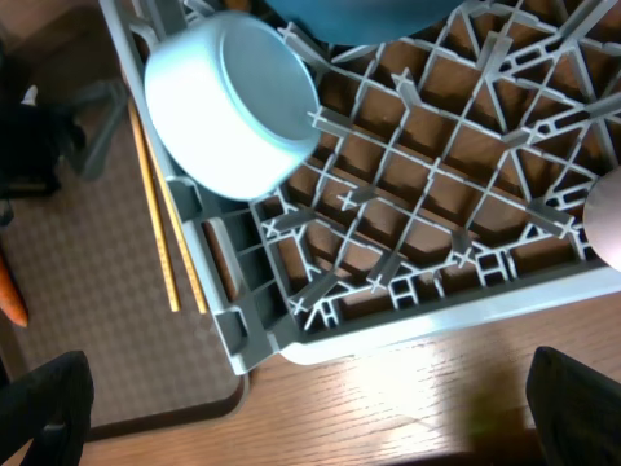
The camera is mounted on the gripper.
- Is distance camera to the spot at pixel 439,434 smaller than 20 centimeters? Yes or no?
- No.
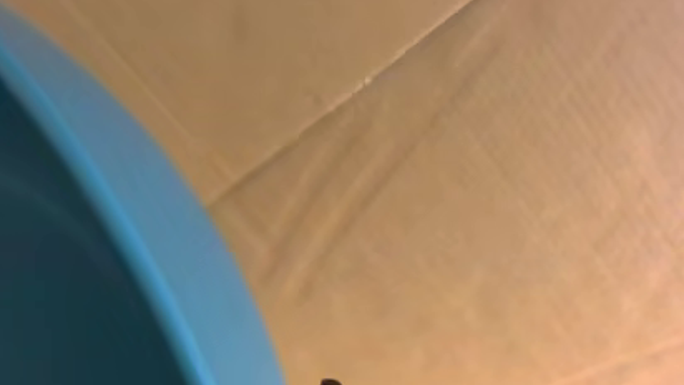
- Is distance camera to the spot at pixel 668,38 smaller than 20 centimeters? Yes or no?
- No.
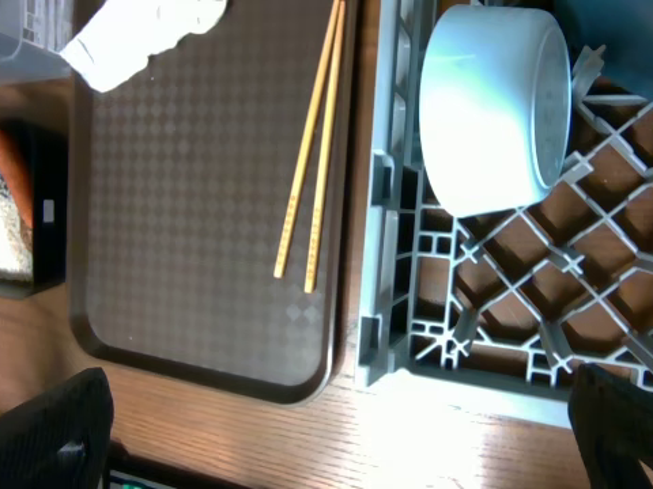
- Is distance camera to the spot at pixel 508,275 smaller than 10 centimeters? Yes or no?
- No.
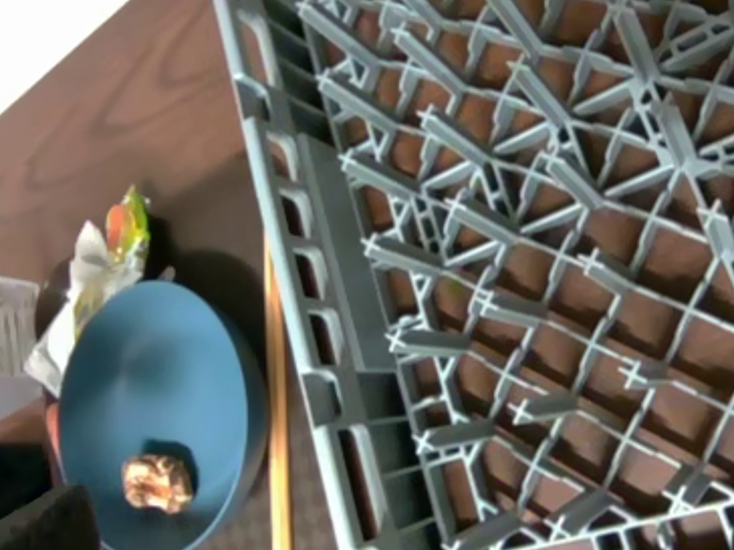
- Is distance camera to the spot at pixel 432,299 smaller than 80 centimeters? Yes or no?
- Yes.
